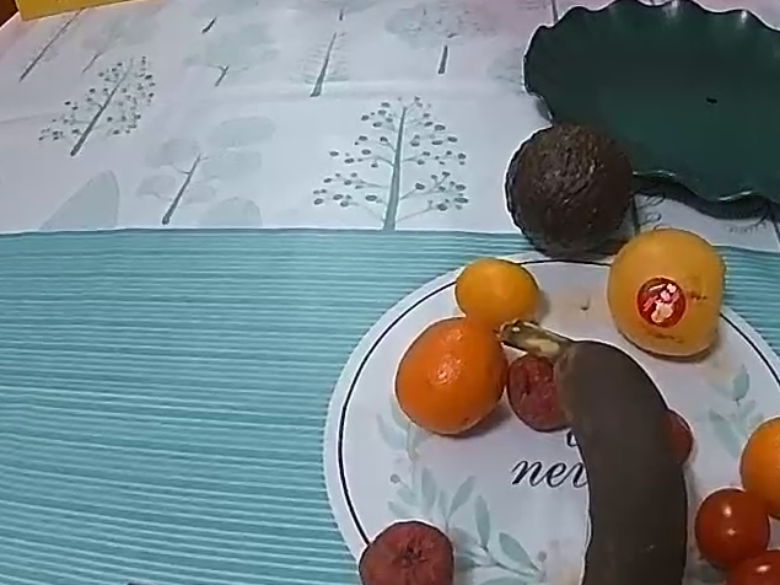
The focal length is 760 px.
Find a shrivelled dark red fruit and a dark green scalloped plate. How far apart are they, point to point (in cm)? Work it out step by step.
Shrivelled dark red fruit: at (409, 559), depth ≈ 24.5 cm
Dark green scalloped plate: at (724, 105), depth ≈ 45.3 cm
Difference in the image plane ≈ 29.8 cm
Depth difference = 45.3 - 24.5 = 20.8 cm
Distance = √(difference in the image plane² + depth difference²) = √(29.8² + 20.8²) = 36.3 cm
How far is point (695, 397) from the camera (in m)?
0.319
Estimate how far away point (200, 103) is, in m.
0.462
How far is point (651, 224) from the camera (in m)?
0.388
